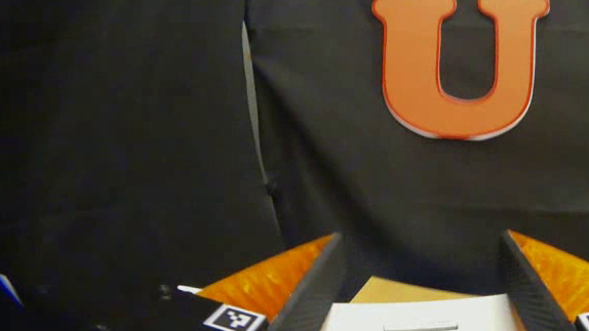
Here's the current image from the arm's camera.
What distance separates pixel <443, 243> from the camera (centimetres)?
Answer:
56.5
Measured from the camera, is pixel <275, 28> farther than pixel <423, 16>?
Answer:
yes
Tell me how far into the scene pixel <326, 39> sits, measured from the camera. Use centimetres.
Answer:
56.7
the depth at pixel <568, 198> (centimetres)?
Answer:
41.2
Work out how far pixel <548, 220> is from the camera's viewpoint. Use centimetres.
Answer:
44.4
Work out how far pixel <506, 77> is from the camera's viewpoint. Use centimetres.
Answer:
41.7
